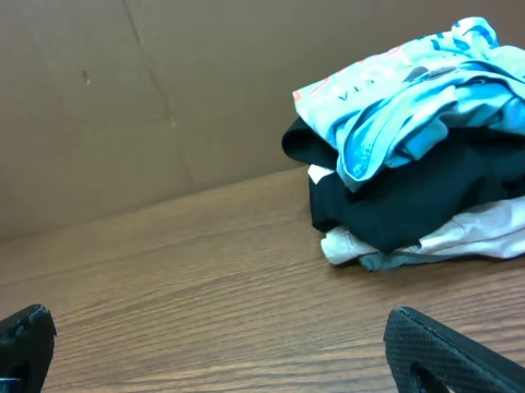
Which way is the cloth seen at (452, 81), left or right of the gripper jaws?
right
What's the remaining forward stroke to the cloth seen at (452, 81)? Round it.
24 cm
